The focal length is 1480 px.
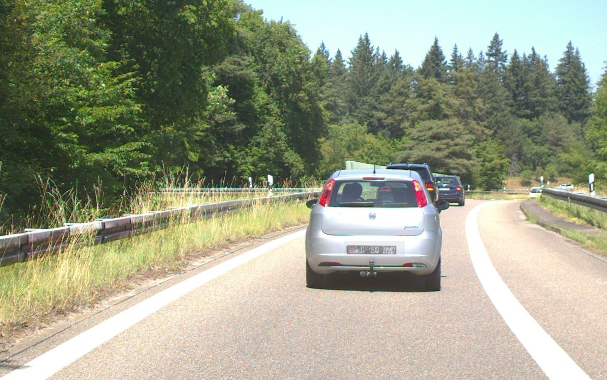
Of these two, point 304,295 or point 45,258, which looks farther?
point 304,295

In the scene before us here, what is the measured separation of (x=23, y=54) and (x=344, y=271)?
49.4ft

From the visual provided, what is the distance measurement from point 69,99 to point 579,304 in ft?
65.7

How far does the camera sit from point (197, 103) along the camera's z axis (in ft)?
141

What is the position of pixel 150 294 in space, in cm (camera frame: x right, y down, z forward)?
(-176, 119, 1700)

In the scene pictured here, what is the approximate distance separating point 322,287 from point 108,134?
19.1m

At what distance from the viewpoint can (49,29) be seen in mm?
30707

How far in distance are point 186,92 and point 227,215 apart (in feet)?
51.6

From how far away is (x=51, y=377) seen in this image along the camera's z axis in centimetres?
1047

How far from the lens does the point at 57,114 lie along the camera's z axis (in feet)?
112

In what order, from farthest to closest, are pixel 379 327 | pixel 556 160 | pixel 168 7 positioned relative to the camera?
pixel 556 160 → pixel 168 7 → pixel 379 327

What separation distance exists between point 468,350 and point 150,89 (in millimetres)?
31775

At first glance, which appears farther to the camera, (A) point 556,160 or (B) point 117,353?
(A) point 556,160

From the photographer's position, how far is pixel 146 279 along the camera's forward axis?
1831 centimetres

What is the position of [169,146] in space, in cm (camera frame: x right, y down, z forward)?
(-390, -126, 4296)

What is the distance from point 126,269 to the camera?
706 inches

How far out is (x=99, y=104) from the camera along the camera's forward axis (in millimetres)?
36370

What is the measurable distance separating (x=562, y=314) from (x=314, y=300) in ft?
9.20

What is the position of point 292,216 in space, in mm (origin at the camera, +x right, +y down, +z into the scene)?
(-267, 632, 36119)

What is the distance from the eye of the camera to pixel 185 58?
4187cm

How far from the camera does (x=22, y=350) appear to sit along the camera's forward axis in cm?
1169

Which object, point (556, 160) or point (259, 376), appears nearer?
point (259, 376)

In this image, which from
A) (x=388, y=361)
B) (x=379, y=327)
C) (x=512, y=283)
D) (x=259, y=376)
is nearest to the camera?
(x=259, y=376)
